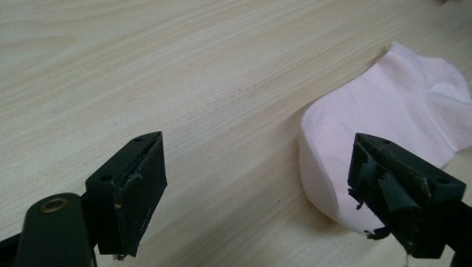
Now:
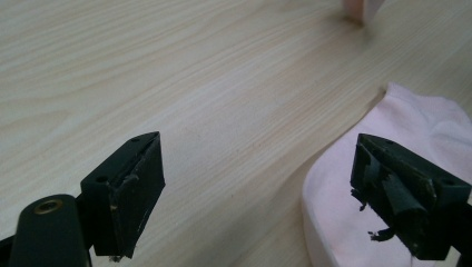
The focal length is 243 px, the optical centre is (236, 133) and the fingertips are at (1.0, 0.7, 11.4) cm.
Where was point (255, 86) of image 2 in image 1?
[261, 33]
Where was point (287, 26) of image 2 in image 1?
out of view
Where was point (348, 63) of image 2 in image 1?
[356, 22]
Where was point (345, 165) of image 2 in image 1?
[342, 112]
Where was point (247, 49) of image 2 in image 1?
out of view
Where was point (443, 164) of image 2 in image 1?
[436, 120]
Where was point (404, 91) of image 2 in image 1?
[407, 50]
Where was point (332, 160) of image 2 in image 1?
[330, 104]
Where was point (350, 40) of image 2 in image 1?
[358, 1]
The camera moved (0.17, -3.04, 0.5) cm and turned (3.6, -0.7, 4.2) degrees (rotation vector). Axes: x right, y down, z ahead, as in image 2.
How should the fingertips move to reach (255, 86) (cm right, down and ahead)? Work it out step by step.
Match in image 1: (261, 33)
Lens distortion: small
Without the rotation = (261, 33) rotated by (-3.6, 0.7, -4.2) degrees = (257, 49)
Disparity in y = 49 − 86 = -37 px
Pixels from centre = 49 − 133 = -84 px
Depth = (focal length × move down − pixels from centre × move ahead) / disparity = (243 × (-3.04) − (-84) × 0.5) / (-37) = (-738.72 − (-42)) / (-37) = -696.72 / (-37) = 18.8 cm
Right of the camera = (x − centre x) × depth / focal length = (255 − 236) × 18.8 / 243 = 1.5 cm
Down from the camera = (y − centre y) × depth / focal length = (86 − 133) × 18.8 / 243 = -3.6 cm
From the fingertips = (right, down, depth) − fingertips = (1.5, -3.6, 18.8) − (1.0, 0.7, 11.4) = (0.5, -4.3, 7.4) cm
Between the fingers? no
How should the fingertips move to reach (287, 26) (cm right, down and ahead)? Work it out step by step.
Match in image 1: out of view, so can't triangulate
Depth ≈ 22.4 cm
Right of the camera ≈ 4.8 cm
Down from the camera ≈ -10.0 cm
From the fingertips = (right, down, depth) − fingertips = (4.8, -10.0, 22.4) − (1.0, 0.7, 11.4) = (3.8, -10.7, 11.0) cm
Between the fingers? no
